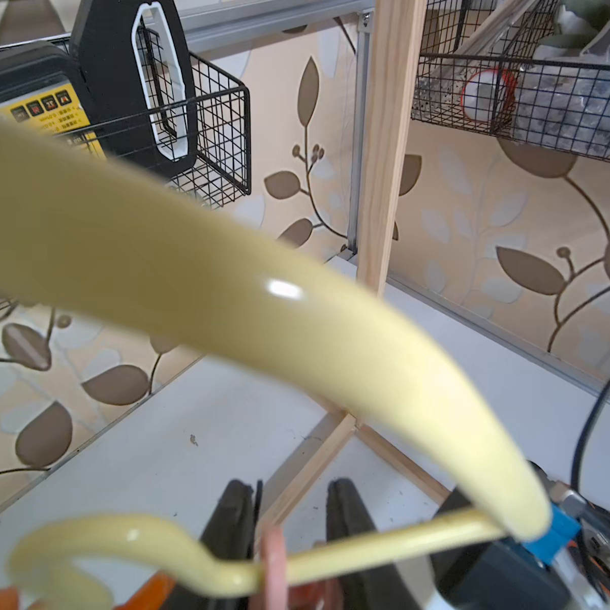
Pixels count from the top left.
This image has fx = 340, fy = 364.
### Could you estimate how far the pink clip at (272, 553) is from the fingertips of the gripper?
3.0 cm

